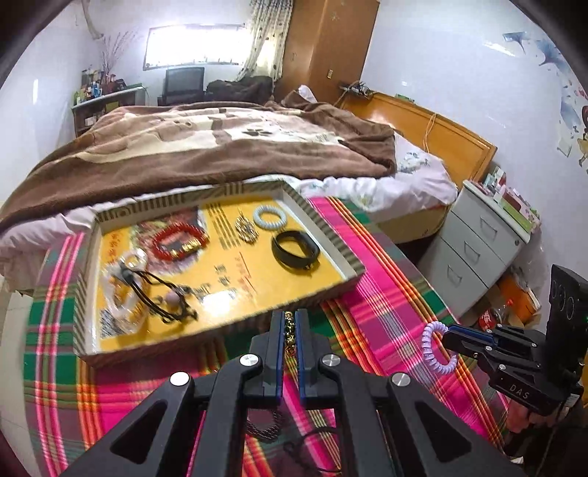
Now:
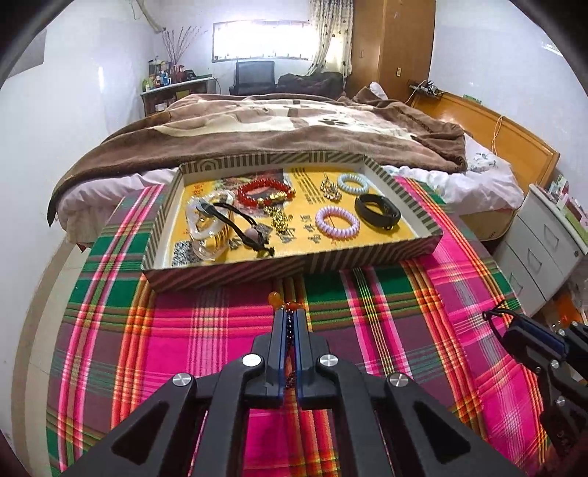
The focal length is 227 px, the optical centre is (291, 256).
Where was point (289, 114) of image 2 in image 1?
[213, 126]
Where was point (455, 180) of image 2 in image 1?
[384, 185]
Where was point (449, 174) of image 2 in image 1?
[377, 180]
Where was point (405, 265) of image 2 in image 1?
[326, 307]
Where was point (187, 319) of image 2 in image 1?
[127, 394]
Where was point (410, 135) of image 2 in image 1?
[337, 139]
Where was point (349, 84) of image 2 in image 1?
[278, 88]
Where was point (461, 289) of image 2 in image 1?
[388, 321]
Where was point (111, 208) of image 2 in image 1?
[40, 255]
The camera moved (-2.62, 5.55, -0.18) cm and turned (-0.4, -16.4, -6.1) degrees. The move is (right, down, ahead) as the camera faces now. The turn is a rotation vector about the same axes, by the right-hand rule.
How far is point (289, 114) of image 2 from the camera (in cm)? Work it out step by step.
Match in image 1: (213, 126)
Lens distortion: too large to triangulate
Estimated depth ~ 94.2 cm
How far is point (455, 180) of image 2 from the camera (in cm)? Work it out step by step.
Match in image 1: (384, 185)
Lens distortion: too large to triangulate
Estimated depth ~ 59.8 cm
